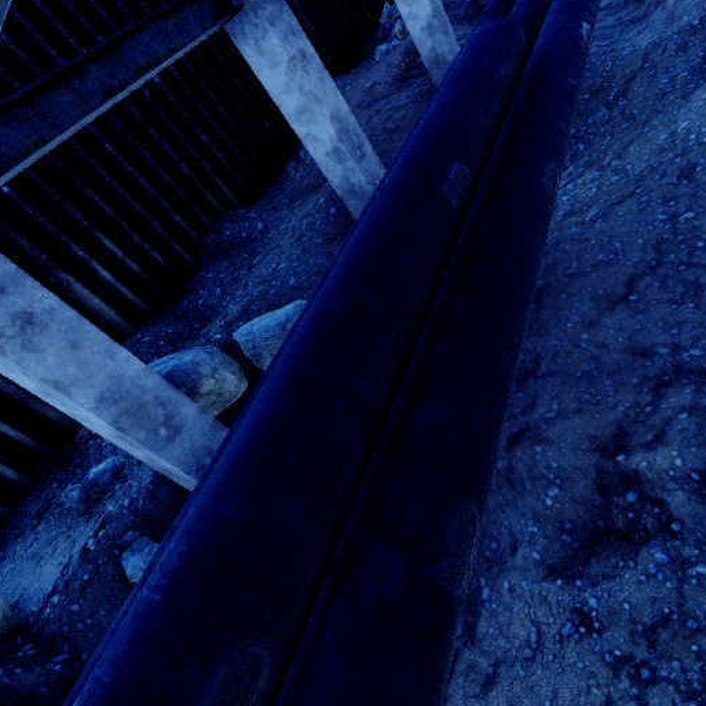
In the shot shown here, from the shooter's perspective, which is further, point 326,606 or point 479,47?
point 479,47

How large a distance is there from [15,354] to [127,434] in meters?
1.02

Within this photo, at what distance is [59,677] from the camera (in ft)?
14.3

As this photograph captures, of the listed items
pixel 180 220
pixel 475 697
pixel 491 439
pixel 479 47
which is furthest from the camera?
pixel 180 220

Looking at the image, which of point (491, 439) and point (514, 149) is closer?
point (491, 439)

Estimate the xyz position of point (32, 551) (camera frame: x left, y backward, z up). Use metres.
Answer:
(4.42, -5.99, -2.75)

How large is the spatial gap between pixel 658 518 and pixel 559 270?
2961mm

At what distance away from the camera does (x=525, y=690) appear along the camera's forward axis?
2977mm

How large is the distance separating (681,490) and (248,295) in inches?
257

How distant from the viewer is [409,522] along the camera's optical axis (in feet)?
6.73

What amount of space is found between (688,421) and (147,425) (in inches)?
175

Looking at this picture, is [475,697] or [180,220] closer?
[475,697]

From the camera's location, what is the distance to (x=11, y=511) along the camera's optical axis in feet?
21.8

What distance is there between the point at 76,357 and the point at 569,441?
4.20 meters

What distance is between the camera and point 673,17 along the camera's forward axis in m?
8.27

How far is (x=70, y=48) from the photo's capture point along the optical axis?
8.31 meters

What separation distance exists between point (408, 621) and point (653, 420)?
2824mm

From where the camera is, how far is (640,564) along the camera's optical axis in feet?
9.81

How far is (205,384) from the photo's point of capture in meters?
5.16

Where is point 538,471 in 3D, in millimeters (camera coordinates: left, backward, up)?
(-1603, -3723, -1031)

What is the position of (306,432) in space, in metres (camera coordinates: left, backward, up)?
(0.21, -1.98, -0.37)

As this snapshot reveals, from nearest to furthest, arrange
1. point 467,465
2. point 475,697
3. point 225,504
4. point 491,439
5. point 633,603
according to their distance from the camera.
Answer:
point 225,504 → point 467,465 → point 491,439 → point 633,603 → point 475,697

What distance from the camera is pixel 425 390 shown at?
99.9 inches
